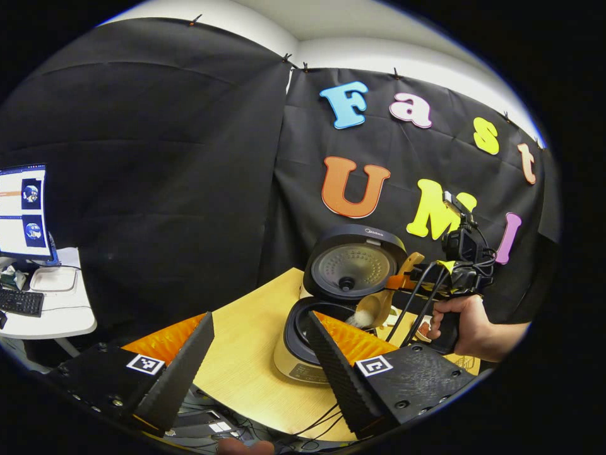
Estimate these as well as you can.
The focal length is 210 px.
**Question:** Distance, the surface at column 130, row 327 to the surface at column 266, row 333? (Unit: cm) No need to be exact. Just the number.
**Answer:** 70

**Question:** How far is the surface at column 130, row 327 from where the picture was taken? (Unit: cm) No need to be exact. Just the number.
**Answer:** 55

**Question:** Please report the distance between the lens and the surface at column 266, row 333. (Unit: cm) No need to be exact. Just the number.
**Answer:** 48

**Question:** Camera-to-surface at column 148, row 275 range? (Unit: cm) No need to be exact. Just the number.
**Answer:** 62

**Question:** How far back is the surface at column 295, row 126 relative to the surface at column 334, row 264, as seen by the camera? (Unit: cm) No need to be exact. Just the number.
**Answer:** 53

**Question:** the depth at the surface at column 307, row 257? (Unit: cm) No need to be exact. Just the number.
**Answer:** 104

